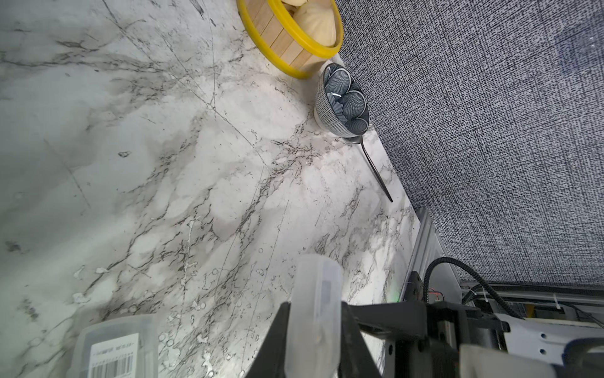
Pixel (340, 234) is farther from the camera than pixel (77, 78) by 182 mm.
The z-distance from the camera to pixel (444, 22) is 413 mm.
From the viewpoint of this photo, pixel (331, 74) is 336 mm away.
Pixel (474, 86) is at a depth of 433 mm.
